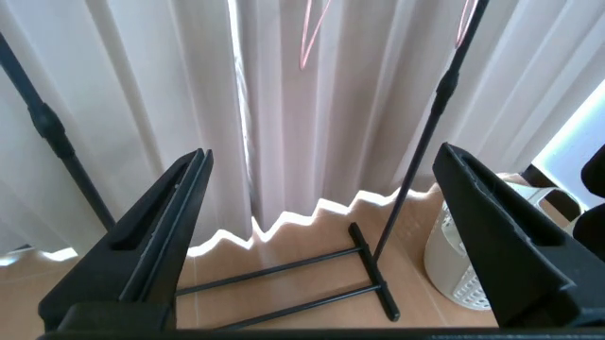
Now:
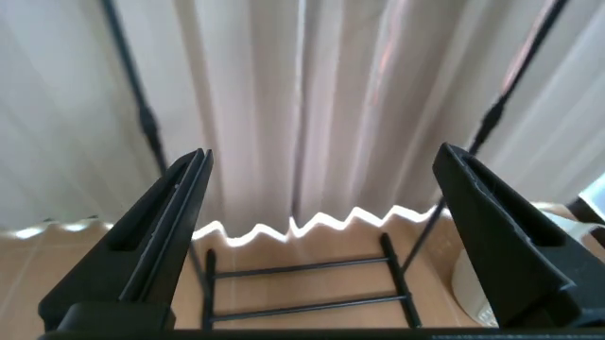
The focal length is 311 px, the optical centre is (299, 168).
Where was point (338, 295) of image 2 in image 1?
[312, 294]
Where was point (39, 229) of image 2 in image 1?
out of view
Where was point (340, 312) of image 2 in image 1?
[316, 312]
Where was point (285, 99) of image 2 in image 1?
[226, 88]
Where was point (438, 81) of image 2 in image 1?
[388, 57]
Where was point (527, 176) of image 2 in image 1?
[483, 149]
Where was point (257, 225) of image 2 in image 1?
[218, 231]
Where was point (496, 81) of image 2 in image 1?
[446, 53]
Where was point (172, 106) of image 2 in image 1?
[94, 107]
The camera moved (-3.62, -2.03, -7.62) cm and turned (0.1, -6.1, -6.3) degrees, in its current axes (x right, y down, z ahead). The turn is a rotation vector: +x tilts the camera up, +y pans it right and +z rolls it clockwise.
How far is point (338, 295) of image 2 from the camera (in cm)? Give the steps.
Same point in image 1: (312, 294)
Lens distortion: small
Corrected for the turn = (312, 294) rotated by (-0.1, 6.1, 6.3) degrees = (331, 298)
Shift in x = 331 - 338 = -7 px, too small to triangulate
Estimated depth ≈ 118.7 cm
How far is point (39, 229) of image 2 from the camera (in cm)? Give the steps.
Same point in image 1: out of view, so can't triangulate
Estimated depth ≈ 132.3 cm
